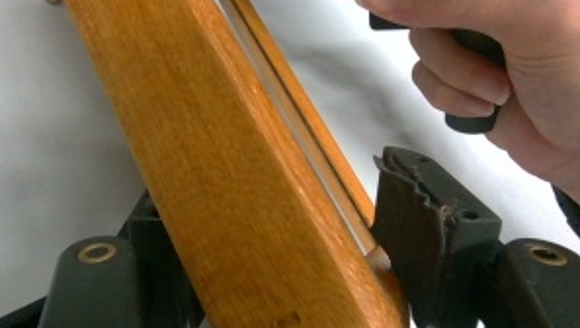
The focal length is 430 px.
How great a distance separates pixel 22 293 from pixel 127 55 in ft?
0.234

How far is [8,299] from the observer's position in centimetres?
10.2

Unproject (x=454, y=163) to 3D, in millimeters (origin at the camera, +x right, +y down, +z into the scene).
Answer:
(97, -1, 260)

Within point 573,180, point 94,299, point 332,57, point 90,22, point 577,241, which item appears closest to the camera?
point 94,299

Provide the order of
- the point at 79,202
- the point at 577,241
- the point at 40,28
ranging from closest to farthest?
the point at 79,202 < the point at 40,28 < the point at 577,241

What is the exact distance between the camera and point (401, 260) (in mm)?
91

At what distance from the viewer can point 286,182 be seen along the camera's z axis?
73mm

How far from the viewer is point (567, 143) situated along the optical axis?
0.170 meters

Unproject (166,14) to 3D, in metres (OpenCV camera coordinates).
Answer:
(-0.024, -0.029, 0.079)

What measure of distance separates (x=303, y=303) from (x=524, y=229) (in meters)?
0.238

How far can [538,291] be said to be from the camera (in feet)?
0.211

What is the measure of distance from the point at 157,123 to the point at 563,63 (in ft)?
0.446

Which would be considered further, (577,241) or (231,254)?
(577,241)

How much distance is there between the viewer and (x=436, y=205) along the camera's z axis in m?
0.080

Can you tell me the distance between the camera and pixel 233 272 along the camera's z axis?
0.235 ft

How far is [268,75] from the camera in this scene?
14.7 cm

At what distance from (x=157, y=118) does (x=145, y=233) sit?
2.1 centimetres

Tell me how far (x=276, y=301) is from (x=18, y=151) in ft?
0.323

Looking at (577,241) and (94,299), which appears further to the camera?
(577,241)

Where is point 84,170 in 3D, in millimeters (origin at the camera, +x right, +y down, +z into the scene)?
(-66, 2, 130)

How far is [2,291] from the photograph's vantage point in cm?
10.2

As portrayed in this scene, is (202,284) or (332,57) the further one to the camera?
(332,57)

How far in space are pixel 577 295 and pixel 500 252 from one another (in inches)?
0.52
